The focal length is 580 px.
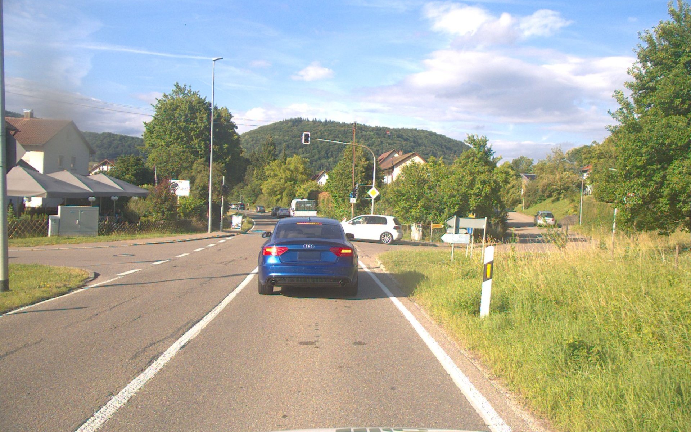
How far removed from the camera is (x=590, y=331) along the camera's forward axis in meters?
6.76

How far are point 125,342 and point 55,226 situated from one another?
25760 mm

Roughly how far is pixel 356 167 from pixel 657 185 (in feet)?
145

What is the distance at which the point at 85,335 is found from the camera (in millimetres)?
7130

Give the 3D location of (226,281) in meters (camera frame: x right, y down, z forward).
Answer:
(-2.70, 1.43, 12.62)

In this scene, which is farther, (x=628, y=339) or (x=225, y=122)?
(x=225, y=122)

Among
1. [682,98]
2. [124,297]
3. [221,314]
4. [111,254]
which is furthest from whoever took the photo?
[111,254]

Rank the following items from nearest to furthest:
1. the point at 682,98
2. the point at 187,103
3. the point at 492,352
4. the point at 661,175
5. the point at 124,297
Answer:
the point at 492,352 → the point at 124,297 → the point at 661,175 → the point at 682,98 → the point at 187,103

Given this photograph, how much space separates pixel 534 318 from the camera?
7.48 metres

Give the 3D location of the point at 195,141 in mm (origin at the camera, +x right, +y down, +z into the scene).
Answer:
(-20163, -8785, 75264)

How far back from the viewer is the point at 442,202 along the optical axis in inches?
1395

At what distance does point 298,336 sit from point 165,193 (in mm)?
31045

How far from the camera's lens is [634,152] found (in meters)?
17.1

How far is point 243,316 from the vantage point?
8479 mm

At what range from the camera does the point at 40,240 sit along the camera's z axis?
28.3 meters

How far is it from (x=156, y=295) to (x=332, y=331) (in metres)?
4.45

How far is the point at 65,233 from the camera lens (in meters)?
29.7

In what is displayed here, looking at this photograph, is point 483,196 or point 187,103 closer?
point 483,196

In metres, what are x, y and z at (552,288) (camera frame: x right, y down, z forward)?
(3.34, 1.21, 9.65)

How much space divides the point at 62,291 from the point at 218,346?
235 inches

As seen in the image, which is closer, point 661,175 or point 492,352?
point 492,352

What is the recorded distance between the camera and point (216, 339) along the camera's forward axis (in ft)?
22.6

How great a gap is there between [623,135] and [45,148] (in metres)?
52.6
